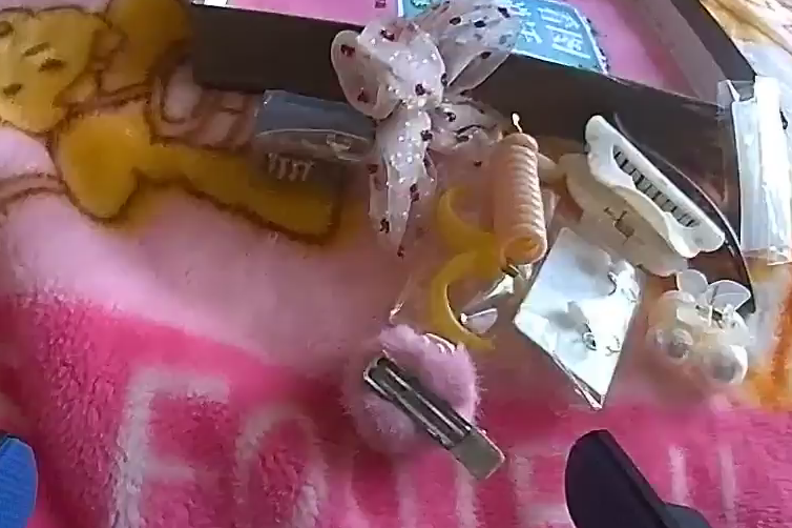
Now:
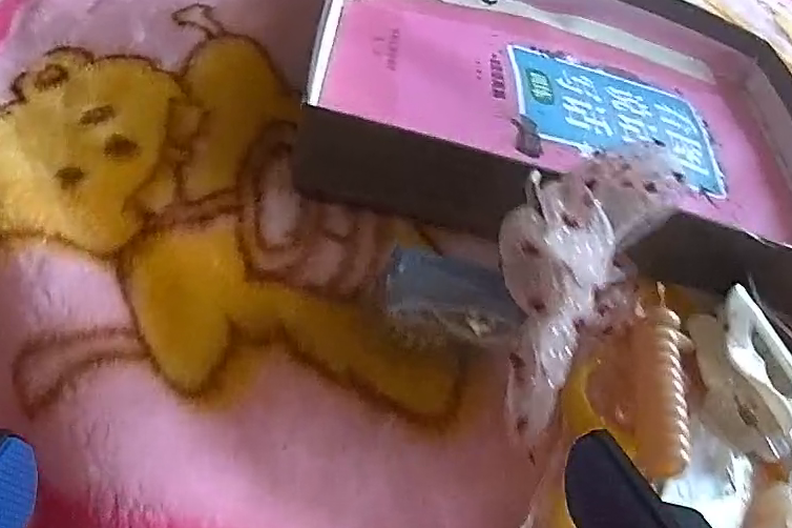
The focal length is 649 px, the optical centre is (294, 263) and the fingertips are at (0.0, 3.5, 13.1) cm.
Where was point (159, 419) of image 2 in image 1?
[74, 232]
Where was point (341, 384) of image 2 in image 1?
[231, 212]
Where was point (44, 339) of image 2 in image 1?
out of view
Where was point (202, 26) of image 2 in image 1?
out of view
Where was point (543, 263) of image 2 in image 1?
[363, 61]
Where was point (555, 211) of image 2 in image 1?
[373, 28]
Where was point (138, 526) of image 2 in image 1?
[52, 306]
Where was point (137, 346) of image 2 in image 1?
[58, 186]
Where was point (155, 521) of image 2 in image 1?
[67, 301]
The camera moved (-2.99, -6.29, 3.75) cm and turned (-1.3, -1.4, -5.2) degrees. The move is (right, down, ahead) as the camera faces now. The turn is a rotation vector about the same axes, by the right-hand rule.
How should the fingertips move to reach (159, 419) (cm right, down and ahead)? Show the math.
Match in image 1: (74, 232)
Lens distortion: small
Without the rotation = (74, 232) rotated by (1.3, 1.4, 5.2) degrees = (96, 199)
Disparity in y = 199 - 419 = -220 px
Pixels from centre = 199 - 263 = -64 px
Depth = (focal length * move down - pixels from centre * move ahead) / disparity = (649 * (-6.29) - (-64) * 3.75) / (-220) = (-4082.21 - (-240)) / (-220) = -3842.21 / (-220) = 17.5 cm
Right of the camera ~ -3.8 cm
Down from the camera ~ 4.4 cm
From the fingertips = (right, down, depth) - fingertips = (-3.8, 4.4, 17.5) - (0.0, 3.5, 13.1) = (-3.8, 0.9, 4.4) cm
Between the fingers? no
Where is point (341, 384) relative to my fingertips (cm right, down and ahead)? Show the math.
Match in image 1: (231, 212)
Lens distortion: small
Without the rotation = (231, 212) rotated by (1.3, 1.4, 5.2) degrees = (252, 193)
Disparity in y = 193 - 384 = -191 px
Pixels from centre = 193 - 263 = -70 px
Depth = (focal length * move down - pixels from centre * move ahead) / disparity = (649 * (-6.29) - (-70) * 3.75) / (-191) = (-4082.21 - (-262.5)) / (-191) = -3819.71 / (-191) = 20.0 cm
Right of the camera = (x - centre x) * depth / focal length = (341 - 294) * 20.0 / 649 = 1.4 cm
Down from the camera = (y - centre y) * depth / focal length = (384 - 263) * 20.0 / 649 = 3.7 cm
From the fingertips = (right, down, depth) - fingertips = (1.4, 3.7, 20.0) - (0.0, 3.5, 13.1) = (1.4, 0.2, 6.9) cm
Between the fingers? no
